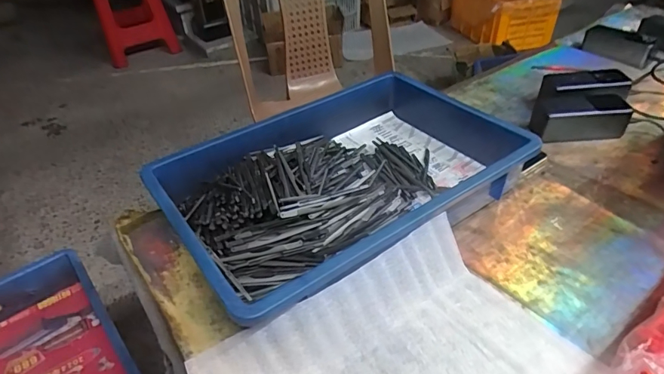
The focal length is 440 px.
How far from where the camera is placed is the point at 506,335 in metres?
0.424

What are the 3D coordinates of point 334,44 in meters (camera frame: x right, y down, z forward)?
(0.011, -0.582, 1.795)

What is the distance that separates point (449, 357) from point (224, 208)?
292 mm

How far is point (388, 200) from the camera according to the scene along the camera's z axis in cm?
50.2

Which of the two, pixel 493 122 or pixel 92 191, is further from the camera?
pixel 92 191

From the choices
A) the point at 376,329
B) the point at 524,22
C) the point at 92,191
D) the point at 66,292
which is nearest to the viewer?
the point at 376,329

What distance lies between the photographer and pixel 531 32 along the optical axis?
6.728 ft

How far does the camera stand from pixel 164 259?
20.76 inches

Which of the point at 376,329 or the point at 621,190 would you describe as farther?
the point at 621,190

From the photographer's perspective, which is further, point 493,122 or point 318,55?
point 318,55

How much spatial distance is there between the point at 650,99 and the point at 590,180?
286mm

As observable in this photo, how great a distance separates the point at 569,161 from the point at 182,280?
1.796 feet

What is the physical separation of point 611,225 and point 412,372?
1.038 ft

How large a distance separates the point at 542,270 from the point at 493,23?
1840 millimetres

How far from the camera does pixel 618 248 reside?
50.3 cm

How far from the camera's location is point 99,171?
1.544 metres

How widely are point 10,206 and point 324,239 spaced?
1.395 metres

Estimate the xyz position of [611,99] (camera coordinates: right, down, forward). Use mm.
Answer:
(431, -134, 680)

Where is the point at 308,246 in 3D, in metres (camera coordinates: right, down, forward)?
(-0.026, 0.064, 0.478)

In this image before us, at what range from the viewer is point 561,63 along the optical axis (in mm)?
862

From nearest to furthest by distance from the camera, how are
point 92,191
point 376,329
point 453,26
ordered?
point 376,329 → point 92,191 → point 453,26

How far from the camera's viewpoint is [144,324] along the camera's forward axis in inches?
40.24

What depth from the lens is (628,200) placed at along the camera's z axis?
559 mm
